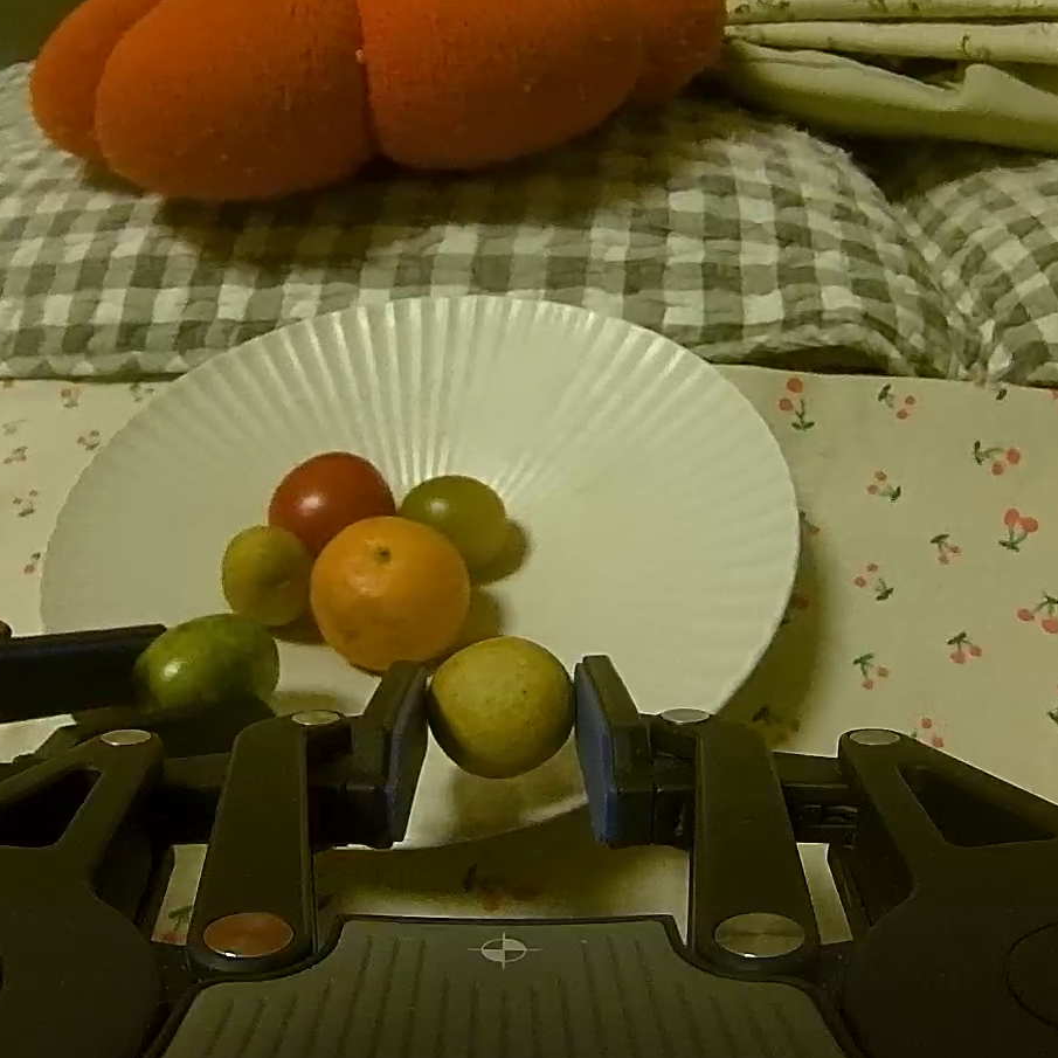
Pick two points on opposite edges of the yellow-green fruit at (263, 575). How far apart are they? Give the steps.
Physical span: about 2.5 cm
Edge pixels: (220, 572), (309, 580)
Span in pixels = sqrt((309 - 220)^2 + (580 - 572)^2) = 89 px
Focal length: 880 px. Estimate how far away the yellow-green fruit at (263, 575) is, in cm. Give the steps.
Depth = focal length * physical span / span in pixels = 880 * 2.5 / 89 = 24.7 cm
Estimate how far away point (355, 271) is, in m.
0.35
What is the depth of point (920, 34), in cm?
39.1
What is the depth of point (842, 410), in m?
0.29
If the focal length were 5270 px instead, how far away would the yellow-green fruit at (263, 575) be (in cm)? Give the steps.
Depth = focal length * physical span / span in pixels = 5270 * 2.5 / 89 = 148.0 cm
